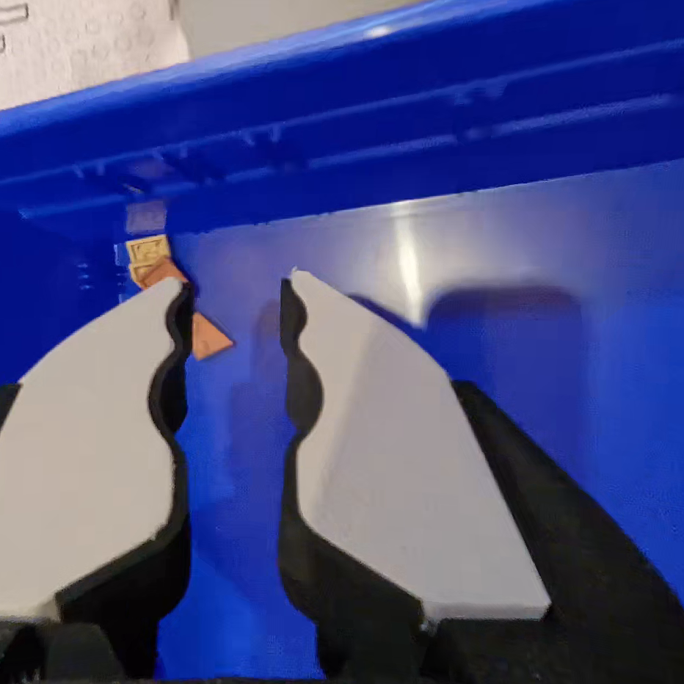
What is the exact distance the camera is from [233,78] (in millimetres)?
111

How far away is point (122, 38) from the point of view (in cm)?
20.7

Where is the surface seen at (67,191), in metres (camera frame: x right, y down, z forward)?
(-0.080, -0.044, 0.157)

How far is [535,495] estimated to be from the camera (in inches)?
3.21

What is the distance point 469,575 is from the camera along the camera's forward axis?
7.0 cm

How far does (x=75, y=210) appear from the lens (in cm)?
17.3

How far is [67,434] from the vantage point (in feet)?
0.26

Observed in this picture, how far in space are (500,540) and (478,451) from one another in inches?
0.57

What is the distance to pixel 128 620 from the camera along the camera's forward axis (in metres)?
0.07

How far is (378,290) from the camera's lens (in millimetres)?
206

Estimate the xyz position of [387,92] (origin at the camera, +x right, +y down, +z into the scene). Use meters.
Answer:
(0.008, -0.052, 0.125)

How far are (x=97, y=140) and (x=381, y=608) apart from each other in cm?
11.5

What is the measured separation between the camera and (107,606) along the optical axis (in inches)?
2.56

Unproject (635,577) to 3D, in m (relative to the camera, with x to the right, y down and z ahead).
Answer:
(0.031, 0.026, 0.074)
